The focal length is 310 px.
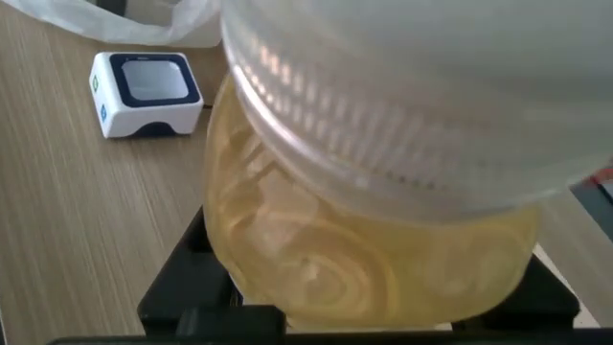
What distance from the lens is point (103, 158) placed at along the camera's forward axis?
1.155 ft

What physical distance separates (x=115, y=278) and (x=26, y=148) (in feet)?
0.530

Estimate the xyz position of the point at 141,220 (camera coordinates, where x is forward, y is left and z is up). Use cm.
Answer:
(33.8, 17.8, -5.4)

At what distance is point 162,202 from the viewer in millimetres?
363

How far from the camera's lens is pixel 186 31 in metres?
0.473

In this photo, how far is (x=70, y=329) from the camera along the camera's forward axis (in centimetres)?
25.9

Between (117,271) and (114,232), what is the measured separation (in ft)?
0.135

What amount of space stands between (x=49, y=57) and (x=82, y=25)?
0.058m

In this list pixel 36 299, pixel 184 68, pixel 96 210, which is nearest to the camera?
pixel 36 299

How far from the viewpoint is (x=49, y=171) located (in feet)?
1.028

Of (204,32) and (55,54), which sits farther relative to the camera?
(204,32)

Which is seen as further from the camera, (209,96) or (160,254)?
(209,96)

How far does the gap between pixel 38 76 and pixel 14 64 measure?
23 mm

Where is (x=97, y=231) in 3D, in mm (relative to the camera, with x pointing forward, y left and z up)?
(308, 206, -60)

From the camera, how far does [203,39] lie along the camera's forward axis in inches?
19.88

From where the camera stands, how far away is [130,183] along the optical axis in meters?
0.354

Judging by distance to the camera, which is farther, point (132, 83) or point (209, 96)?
point (209, 96)

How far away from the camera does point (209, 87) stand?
0.511 meters

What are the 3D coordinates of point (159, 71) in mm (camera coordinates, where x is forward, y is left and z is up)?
(390, 182, 125)

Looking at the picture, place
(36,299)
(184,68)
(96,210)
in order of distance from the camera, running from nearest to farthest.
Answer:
1. (36,299)
2. (96,210)
3. (184,68)

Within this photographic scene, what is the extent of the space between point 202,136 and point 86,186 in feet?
0.531

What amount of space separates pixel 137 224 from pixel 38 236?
81mm

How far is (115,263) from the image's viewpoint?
30.3 cm
